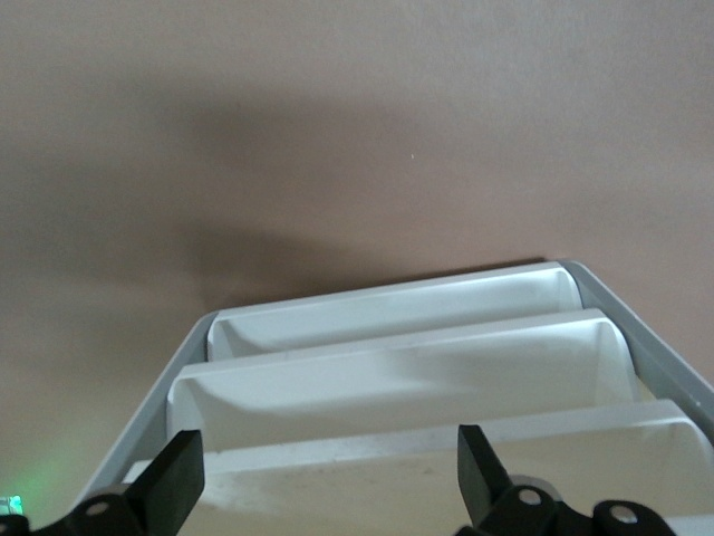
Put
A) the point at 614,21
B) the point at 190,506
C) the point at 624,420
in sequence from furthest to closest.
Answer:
the point at 614,21
the point at 624,420
the point at 190,506

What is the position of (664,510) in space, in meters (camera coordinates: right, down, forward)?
(0.131, 0.103, 0.185)

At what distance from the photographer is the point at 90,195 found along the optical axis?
0.297m

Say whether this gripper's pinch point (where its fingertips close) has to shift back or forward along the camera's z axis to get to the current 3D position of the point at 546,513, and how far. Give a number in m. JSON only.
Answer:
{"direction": "back", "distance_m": 0.066}

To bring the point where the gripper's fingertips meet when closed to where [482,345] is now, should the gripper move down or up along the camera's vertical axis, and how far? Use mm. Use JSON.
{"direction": "up", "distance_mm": 21}

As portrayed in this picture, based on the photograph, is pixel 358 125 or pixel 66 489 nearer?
pixel 358 125

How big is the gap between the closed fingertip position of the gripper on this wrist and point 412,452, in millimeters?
43

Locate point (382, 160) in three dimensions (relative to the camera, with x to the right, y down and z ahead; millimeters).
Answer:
(14, -74, 284)

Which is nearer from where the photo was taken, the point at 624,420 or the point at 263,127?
the point at 624,420

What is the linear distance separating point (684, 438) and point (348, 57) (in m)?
0.252

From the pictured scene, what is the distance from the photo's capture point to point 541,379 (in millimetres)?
253

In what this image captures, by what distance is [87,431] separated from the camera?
40.0cm

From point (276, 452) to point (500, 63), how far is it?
0.816ft

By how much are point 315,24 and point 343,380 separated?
209 mm

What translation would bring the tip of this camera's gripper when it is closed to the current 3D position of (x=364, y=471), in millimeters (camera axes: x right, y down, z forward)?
(12, 27, 29)

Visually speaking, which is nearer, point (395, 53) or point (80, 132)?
point (395, 53)

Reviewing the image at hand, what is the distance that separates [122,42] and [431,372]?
267mm

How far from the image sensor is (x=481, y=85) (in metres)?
0.262

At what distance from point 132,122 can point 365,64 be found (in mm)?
153

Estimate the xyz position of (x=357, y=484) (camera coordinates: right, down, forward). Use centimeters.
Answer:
(-0.1, 9.7, 19.7)

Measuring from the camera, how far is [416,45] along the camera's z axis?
25.3 centimetres

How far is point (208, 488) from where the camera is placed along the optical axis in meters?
0.204

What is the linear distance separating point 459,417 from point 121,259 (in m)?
0.264

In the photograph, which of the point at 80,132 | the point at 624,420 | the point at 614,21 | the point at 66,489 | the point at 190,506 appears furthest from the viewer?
the point at 66,489

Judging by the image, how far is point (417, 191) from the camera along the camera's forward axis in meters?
0.293

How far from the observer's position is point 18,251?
0.317m

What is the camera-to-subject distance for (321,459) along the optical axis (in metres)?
0.193
